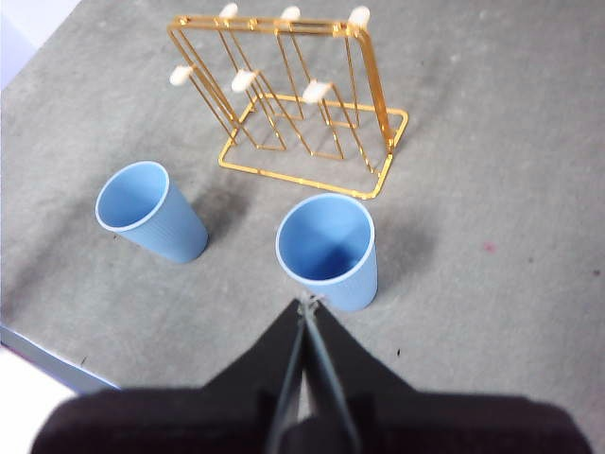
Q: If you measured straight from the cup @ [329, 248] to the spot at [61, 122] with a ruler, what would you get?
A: I get 564 millimeters.
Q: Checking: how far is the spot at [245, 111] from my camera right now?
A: I'd say 603 millimeters.
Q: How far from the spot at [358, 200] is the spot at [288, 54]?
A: It comes to 292 millimeters.
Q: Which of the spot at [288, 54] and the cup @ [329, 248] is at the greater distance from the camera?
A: The more distant is the spot at [288, 54].
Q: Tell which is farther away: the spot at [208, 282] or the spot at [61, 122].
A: the spot at [61, 122]
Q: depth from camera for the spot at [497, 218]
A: About 423 millimeters.
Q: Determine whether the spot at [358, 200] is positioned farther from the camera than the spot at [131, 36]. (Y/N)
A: N
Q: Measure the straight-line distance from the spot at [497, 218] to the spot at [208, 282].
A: They're about 315 millimeters apart.
